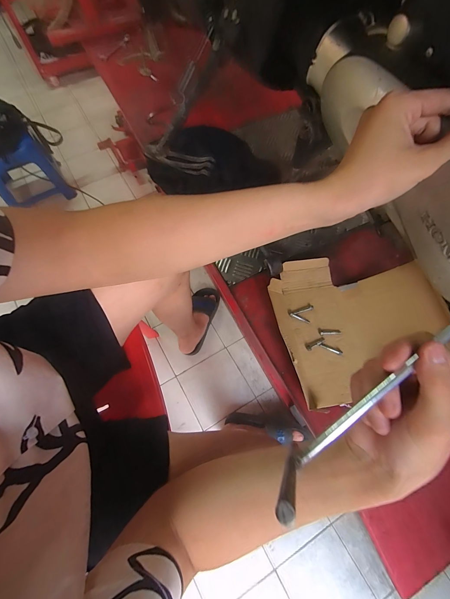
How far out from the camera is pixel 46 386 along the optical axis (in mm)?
321

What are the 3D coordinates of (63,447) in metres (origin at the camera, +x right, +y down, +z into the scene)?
(-0.184, 0.169, 0.310)

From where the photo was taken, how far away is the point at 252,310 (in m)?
0.52

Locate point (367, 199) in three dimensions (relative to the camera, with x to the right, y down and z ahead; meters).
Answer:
(0.121, -0.084, 0.230)

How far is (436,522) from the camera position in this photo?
0.65m

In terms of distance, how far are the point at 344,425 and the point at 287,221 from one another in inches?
6.93

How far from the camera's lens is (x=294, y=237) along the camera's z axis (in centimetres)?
57.4

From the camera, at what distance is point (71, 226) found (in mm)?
246

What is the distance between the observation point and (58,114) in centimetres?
146.7

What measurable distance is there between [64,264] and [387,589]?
3.504 ft

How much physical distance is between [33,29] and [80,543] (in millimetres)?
2126

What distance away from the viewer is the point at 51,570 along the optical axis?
193 mm

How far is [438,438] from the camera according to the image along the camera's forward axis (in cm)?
16.6

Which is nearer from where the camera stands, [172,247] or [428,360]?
[428,360]

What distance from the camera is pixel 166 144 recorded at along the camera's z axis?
20.40 inches

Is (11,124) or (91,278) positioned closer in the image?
(91,278)

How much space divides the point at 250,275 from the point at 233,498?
37.5cm

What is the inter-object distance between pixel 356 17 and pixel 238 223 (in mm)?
264

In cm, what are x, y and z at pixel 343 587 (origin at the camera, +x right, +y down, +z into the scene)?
(31.7, 76.9, 70.3)

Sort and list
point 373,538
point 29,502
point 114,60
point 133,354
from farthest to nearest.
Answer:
1. point 114,60
2. point 373,538
3. point 133,354
4. point 29,502

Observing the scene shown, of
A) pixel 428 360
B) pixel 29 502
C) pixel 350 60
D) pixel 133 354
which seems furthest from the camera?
pixel 133 354

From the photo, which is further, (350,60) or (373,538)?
(373,538)

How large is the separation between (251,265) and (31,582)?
0.49m
